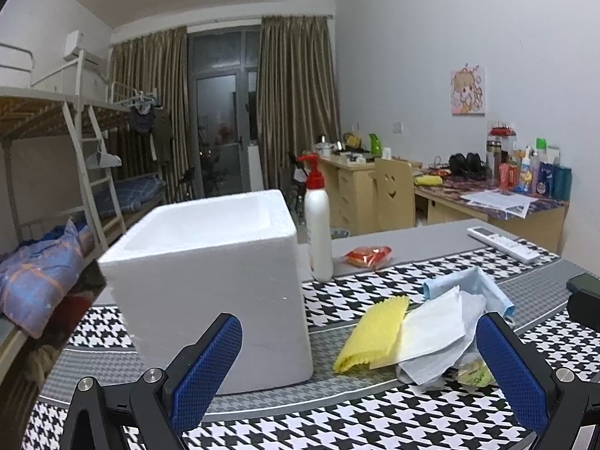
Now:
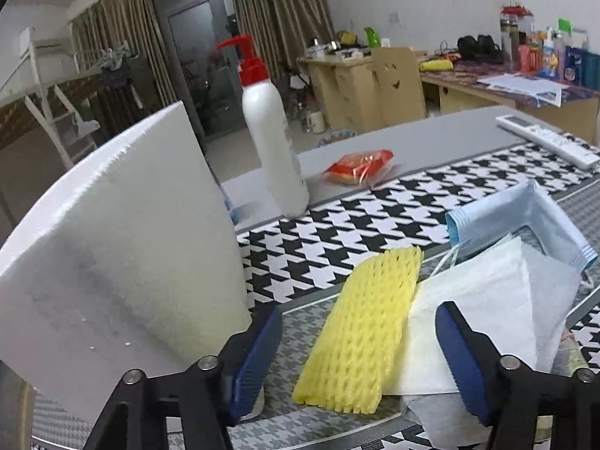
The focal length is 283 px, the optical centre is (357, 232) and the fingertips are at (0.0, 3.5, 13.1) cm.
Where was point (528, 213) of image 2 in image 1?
[475, 287]
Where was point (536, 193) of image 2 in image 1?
[480, 274]
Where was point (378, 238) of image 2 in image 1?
[380, 298]
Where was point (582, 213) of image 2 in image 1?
[517, 289]
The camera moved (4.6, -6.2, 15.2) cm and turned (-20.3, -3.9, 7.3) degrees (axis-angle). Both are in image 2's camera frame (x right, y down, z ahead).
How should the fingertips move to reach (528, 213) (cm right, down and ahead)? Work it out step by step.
In image 1: (475, 287)
Lens distortion: too large to triangulate
Depth ≈ 21.0 cm
Right of the camera ≈ 14.6 cm
Down from the camera ≈ -1.6 cm
Offset = (right, down, depth) − fingertips = (14.6, -1.6, 21.0) − (0.0, 3.5, 13.1) = (14.6, -5.1, 7.9) cm
If I closed now, would that point be between the fingertips? no
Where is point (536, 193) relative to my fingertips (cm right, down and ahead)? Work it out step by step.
In image 1: (480, 274)
Lens distortion: too large to triangulate
Depth ≈ 19.2 cm
Right of the camera ≈ 14.3 cm
Down from the camera ≈ -3.1 cm
Offset = (right, down, depth) − fingertips = (14.3, -3.1, 19.2) − (0.0, 3.5, 13.1) = (14.3, -6.6, 6.1) cm
If I closed now, would that point be between the fingertips? no
